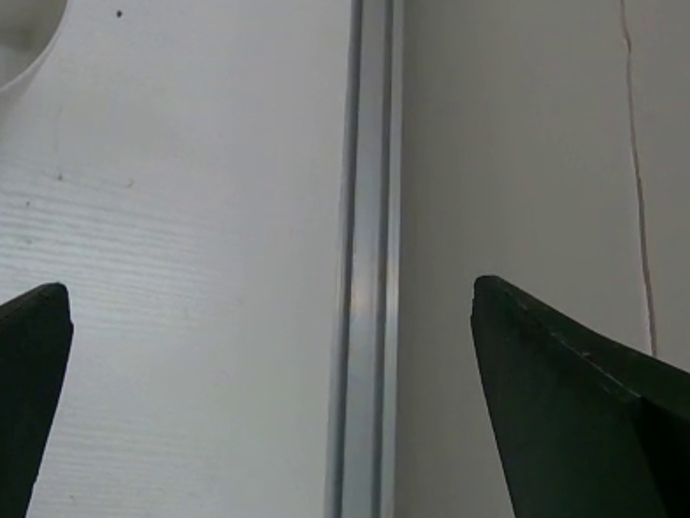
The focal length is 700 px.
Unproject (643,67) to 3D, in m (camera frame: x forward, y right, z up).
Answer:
(0.403, 0.172, 0.111)

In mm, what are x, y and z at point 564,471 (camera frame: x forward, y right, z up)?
(104, 31, -30)

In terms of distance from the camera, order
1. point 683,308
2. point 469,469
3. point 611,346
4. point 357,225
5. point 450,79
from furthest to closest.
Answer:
point 450,79 → point 357,225 → point 469,469 → point 683,308 → point 611,346

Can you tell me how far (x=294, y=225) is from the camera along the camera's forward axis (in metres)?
0.428

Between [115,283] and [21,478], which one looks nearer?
[21,478]

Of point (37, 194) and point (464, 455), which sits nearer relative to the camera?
point (37, 194)

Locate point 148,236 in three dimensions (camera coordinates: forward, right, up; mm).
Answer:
(370, -107, 13)

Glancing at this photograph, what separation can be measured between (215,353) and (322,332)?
7.3 centimetres

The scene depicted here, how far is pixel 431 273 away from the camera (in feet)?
1.602

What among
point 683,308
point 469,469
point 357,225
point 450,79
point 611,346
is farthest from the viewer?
point 450,79

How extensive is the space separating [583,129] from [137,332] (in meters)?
0.287

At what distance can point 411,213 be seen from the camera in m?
0.511

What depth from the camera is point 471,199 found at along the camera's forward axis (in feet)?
1.568

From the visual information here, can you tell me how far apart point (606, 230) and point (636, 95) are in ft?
0.263

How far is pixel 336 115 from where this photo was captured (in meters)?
0.463

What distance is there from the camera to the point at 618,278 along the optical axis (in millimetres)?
393

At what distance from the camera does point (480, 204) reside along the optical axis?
0.473 meters

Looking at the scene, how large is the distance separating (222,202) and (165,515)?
17.0 centimetres

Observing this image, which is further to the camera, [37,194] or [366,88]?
[366,88]

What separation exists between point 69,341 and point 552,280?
1.086 feet

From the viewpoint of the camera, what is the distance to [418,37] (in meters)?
0.544

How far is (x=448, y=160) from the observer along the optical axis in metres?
0.498

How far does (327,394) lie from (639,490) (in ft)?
1.143
